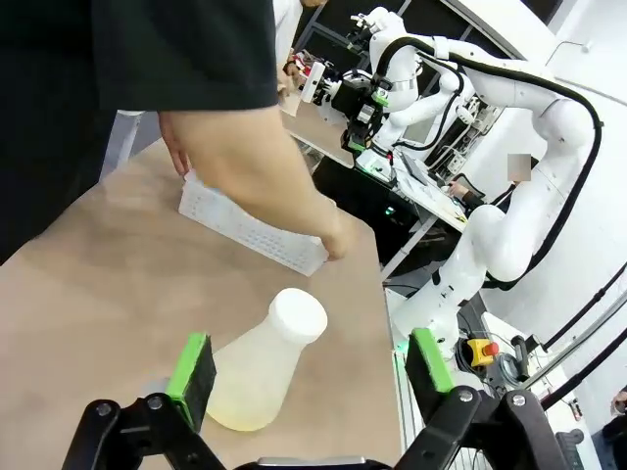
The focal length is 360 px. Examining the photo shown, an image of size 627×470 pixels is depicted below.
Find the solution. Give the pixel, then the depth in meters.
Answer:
[235,413], 0.338 meters

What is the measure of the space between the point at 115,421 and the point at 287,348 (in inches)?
8.84

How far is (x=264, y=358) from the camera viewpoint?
306mm

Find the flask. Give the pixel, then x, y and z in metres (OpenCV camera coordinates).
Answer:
(257, 375), at (-0.051, 0.125, 0.313)

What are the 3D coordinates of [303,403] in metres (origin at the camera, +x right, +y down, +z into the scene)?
(-0.011, 0.211, 0.428)

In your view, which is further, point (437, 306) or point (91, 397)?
point (437, 306)

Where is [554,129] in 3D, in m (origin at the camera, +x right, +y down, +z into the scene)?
(0.491, -0.227, 0.577)

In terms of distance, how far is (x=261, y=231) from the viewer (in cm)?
59.5

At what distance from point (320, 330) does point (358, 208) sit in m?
1.96

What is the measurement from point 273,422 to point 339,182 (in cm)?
189.3

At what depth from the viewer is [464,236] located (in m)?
0.83

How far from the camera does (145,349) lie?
0.37 m

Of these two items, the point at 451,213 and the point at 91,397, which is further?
the point at 451,213

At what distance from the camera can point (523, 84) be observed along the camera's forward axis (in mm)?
575

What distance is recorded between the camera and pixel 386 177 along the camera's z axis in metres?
1.91

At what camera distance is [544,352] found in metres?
1.20

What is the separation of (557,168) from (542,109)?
130 millimetres

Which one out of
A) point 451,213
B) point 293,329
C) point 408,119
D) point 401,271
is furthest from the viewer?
point 401,271

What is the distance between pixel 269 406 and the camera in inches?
13.26
